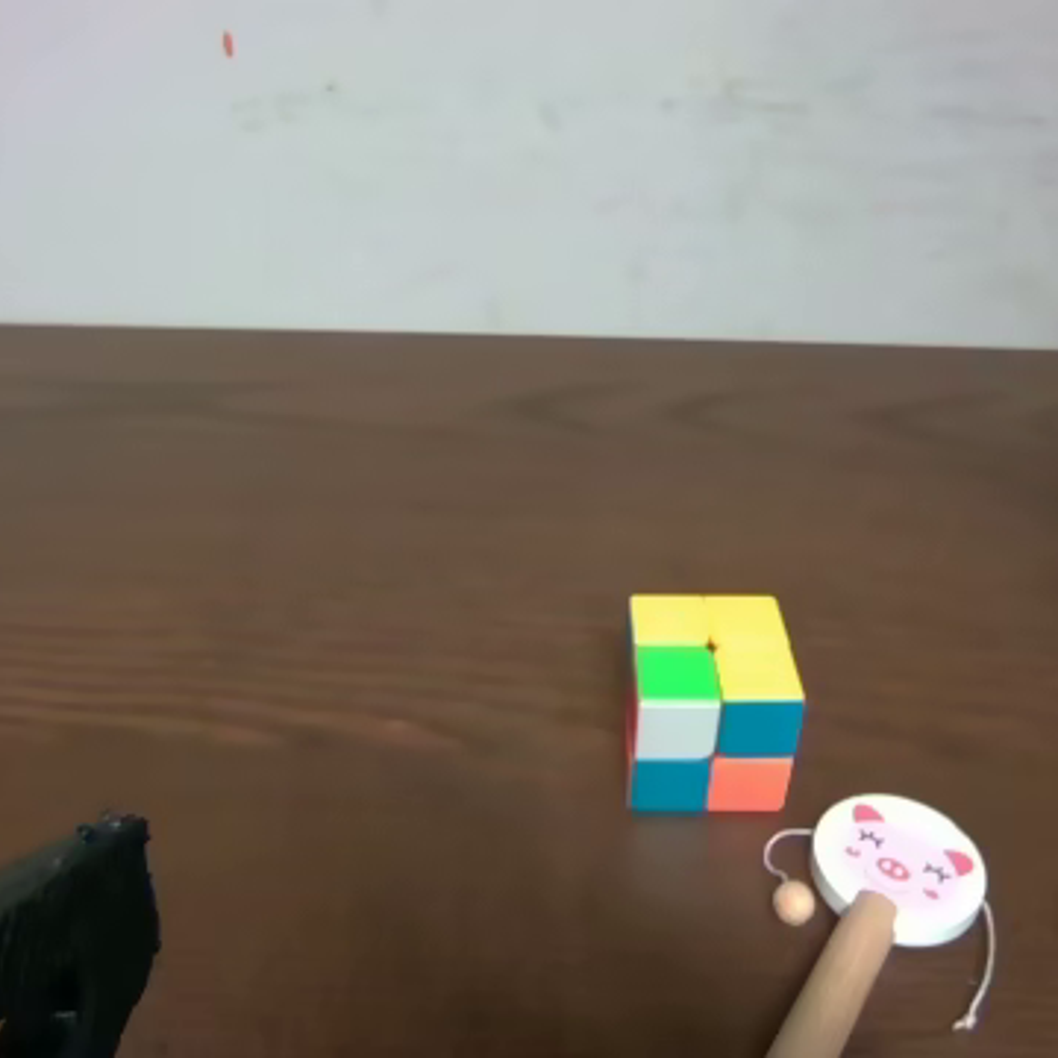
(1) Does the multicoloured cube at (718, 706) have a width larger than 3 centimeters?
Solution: yes
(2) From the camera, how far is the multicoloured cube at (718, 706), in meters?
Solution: Depth: 0.279 meters.
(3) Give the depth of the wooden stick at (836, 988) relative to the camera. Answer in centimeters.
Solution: It's roughly 24.5 centimeters from the lens.
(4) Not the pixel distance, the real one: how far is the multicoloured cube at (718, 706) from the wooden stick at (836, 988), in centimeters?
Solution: 8.0 centimeters
